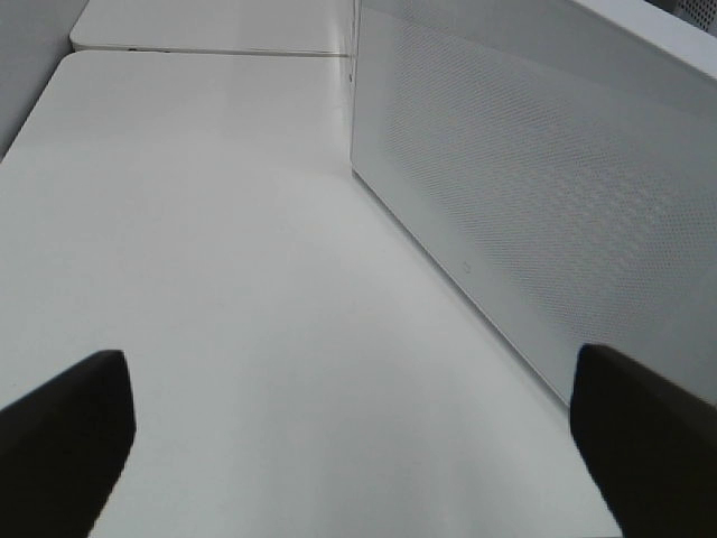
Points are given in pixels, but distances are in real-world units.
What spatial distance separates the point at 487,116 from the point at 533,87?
4.4 cm

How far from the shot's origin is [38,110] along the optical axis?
0.595m

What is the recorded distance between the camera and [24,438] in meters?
0.083

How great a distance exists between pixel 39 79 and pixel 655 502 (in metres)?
0.707

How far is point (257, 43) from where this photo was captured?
0.693m

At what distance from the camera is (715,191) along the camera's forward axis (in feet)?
0.735

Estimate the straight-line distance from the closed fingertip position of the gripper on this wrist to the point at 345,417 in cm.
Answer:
26.0

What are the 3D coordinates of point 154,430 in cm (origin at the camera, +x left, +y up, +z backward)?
(13.0, -12.0, -35.9)

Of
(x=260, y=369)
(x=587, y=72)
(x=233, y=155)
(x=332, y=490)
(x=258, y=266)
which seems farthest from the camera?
(x=233, y=155)

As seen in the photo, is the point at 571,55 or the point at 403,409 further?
the point at 403,409

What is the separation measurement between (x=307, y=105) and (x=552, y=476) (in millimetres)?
430

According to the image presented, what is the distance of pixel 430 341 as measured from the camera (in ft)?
1.337

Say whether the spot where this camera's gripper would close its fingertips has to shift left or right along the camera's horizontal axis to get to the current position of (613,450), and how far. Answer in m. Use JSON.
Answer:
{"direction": "right", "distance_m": 0.049}

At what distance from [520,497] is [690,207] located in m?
0.199

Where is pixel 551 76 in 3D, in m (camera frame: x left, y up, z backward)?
(-0.097, 0.084, -0.277)

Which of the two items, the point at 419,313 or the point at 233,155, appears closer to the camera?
the point at 419,313

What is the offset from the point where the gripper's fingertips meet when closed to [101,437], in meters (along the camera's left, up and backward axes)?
(0.048, -0.005, 0.015)

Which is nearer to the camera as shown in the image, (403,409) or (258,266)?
(403,409)

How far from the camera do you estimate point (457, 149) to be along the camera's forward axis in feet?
1.216

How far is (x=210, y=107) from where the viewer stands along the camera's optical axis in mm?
602

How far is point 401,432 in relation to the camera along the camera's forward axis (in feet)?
1.185

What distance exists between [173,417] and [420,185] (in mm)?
243

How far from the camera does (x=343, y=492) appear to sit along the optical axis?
1.100 feet

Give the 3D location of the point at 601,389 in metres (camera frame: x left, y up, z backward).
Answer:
(-0.048, -0.028, -0.110)

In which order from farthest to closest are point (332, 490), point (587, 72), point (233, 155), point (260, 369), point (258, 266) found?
point (233, 155) → point (258, 266) → point (260, 369) → point (332, 490) → point (587, 72)

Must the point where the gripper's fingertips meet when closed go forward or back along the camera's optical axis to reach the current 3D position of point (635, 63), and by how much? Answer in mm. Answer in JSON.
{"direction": "forward", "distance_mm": 113}

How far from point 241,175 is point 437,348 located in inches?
9.98
